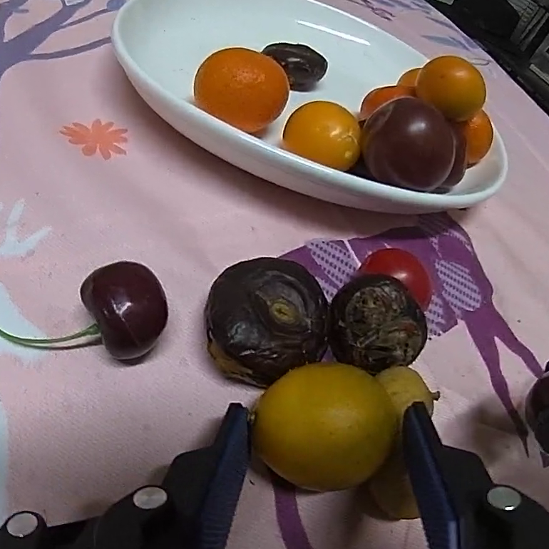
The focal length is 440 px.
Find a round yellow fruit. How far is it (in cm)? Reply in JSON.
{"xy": [324, 435], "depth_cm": 10.9}
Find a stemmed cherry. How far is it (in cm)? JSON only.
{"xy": [125, 310], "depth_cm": 11.5}
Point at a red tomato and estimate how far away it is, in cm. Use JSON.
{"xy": [398, 271], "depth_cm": 16.4}
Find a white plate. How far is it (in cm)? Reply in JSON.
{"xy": [189, 32], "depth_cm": 24.0}
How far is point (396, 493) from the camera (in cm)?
12.3
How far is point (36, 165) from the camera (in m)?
0.15
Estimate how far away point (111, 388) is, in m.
0.12
